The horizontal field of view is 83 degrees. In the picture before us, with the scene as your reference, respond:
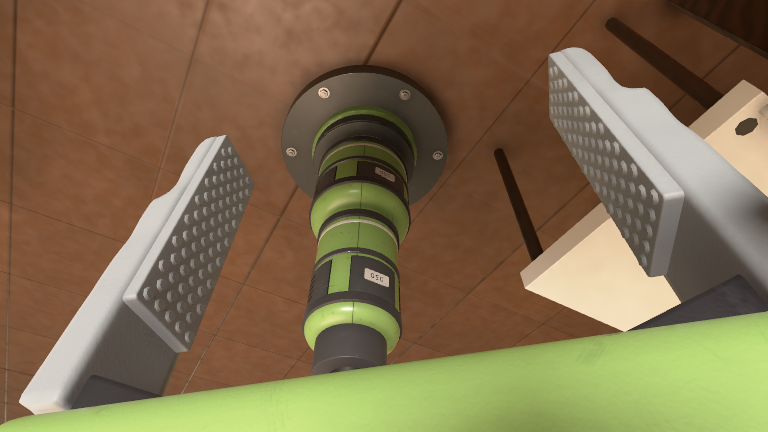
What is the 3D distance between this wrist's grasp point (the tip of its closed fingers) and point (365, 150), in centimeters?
77.9

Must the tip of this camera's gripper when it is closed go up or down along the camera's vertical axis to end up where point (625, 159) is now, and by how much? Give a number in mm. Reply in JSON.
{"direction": "down", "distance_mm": 18}

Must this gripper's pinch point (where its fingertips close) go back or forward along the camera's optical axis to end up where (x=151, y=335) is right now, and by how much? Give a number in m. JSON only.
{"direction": "back", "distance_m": 0.044}

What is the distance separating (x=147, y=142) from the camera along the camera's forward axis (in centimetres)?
112.7

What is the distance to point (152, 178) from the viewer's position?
1201 mm

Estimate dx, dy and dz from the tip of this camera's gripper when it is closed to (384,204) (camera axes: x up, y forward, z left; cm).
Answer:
(-0.8, 68.3, 0.0)

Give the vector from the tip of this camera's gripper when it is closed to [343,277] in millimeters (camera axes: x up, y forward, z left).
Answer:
(-126, 532, 64)

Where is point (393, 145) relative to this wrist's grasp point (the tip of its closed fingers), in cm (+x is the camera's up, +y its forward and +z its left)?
(13.4, 86.0, -2.1)

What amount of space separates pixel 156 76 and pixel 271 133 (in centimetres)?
28.7

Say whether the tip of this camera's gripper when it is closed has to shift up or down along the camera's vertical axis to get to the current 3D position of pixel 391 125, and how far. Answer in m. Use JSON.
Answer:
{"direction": "up", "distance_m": 0.178}

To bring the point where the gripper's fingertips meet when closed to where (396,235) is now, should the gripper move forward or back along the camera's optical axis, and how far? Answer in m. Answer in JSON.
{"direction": "forward", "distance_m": 0.676}

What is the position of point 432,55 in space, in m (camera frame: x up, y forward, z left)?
(0.364, 0.978, -0.110)

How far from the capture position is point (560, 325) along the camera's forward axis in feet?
5.358

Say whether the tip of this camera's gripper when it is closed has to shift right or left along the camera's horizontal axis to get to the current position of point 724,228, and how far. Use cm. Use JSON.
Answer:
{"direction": "right", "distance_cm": 5.1}

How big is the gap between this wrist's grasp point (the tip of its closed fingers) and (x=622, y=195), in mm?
76

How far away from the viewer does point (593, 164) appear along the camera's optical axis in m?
0.107

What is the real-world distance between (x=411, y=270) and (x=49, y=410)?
1.379 metres

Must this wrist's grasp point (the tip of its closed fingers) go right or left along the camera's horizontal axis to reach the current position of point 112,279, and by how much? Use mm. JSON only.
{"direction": "left", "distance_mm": 62}

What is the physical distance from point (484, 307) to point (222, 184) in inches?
60.11

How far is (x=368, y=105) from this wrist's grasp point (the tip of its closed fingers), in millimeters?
895
